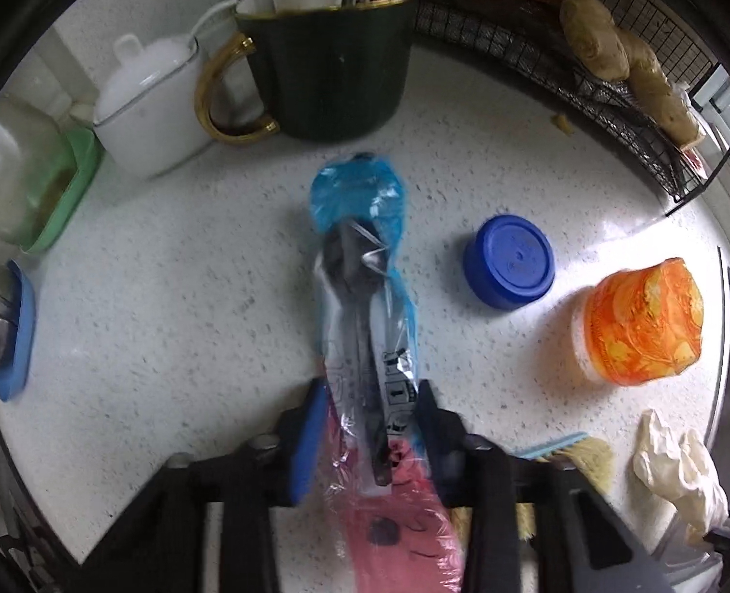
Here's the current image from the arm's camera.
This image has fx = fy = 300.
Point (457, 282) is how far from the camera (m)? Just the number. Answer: 0.130
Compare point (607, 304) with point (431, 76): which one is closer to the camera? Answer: point (607, 304)
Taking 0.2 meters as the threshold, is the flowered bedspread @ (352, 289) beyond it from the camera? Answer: not found
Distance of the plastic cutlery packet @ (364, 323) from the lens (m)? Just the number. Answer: 0.099
